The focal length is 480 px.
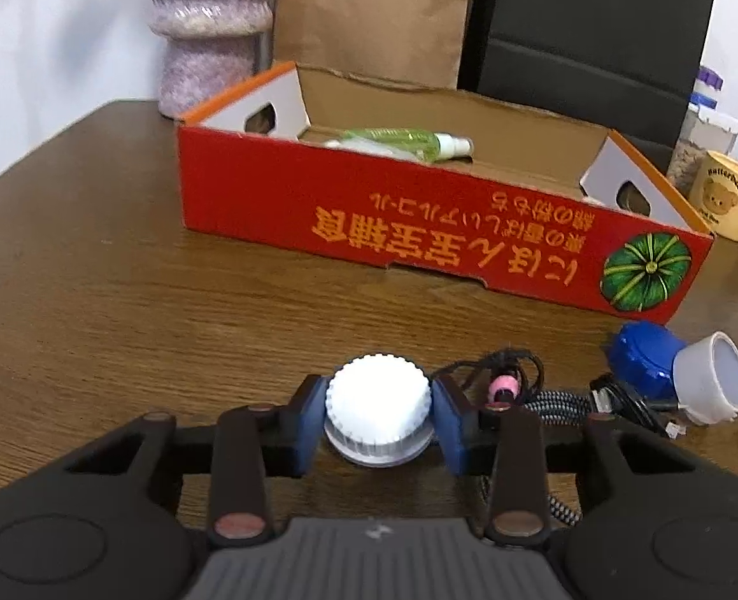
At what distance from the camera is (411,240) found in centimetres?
26.4

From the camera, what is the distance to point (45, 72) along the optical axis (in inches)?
19.85

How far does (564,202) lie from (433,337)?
0.100m

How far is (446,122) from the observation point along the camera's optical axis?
1.428 ft

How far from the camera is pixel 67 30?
0.473 m

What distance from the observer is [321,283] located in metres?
0.263

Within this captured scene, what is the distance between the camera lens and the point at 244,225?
0.276 meters

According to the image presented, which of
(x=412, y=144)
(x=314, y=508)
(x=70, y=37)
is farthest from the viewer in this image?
(x=70, y=37)

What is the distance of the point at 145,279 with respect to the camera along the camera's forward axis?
24.3 centimetres

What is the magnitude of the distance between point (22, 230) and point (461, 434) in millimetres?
312

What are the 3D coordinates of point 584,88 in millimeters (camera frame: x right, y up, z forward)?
(224, 218, 422)

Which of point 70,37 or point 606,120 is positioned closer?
point 606,120

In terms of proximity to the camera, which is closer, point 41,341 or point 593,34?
point 41,341

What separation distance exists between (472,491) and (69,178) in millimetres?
367

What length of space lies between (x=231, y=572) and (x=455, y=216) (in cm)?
22.3

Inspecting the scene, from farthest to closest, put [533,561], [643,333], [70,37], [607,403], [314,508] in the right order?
[70,37] → [643,333] → [607,403] → [314,508] → [533,561]

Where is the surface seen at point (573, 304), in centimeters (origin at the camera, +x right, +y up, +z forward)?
(12.6, -0.4, 27.5)

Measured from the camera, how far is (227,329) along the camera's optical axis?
22.3 cm

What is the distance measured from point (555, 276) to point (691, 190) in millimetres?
367

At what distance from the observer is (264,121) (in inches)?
14.22

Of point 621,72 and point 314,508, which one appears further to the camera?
point 621,72

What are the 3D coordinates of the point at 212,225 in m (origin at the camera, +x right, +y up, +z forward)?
(-0.097, 0.045, 0.280)

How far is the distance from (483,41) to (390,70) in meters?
0.103
